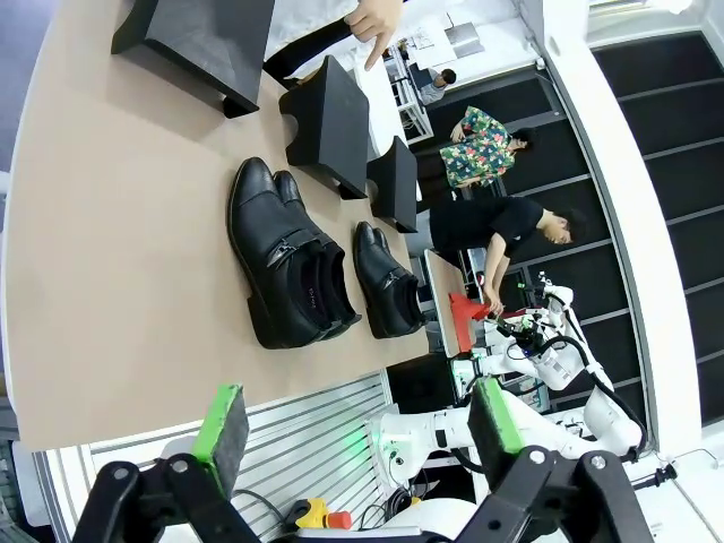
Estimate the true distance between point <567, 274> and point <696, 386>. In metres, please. Looks like 2.181 metres.
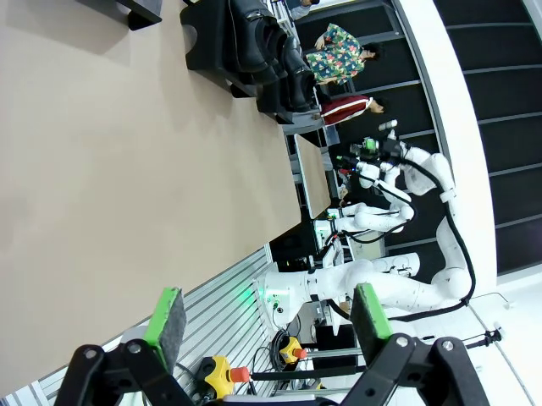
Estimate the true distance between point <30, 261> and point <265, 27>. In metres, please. Looks like 0.578 metres.
